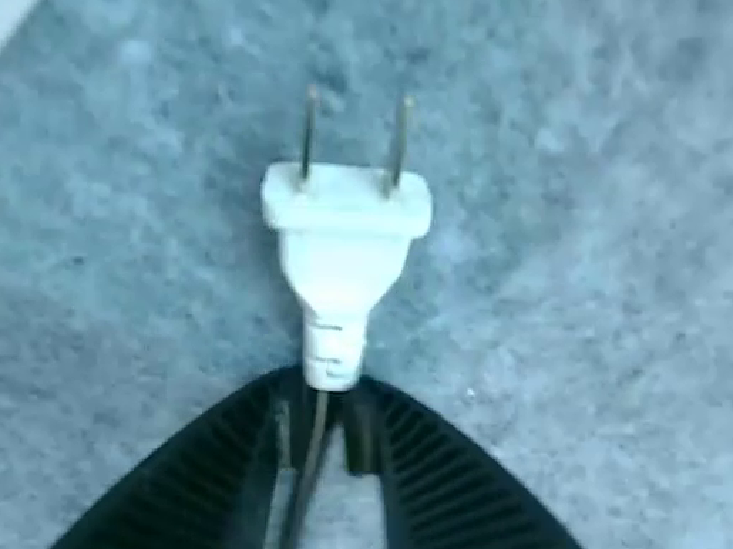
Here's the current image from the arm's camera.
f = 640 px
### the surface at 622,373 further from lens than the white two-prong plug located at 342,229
yep

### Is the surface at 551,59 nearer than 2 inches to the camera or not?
nope

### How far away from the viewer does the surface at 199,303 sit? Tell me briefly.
The surface at 199,303 appears at a camera distance of 4.5 inches.

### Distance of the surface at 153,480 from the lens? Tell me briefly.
The surface at 153,480 appears at a camera distance of 3.7 inches.

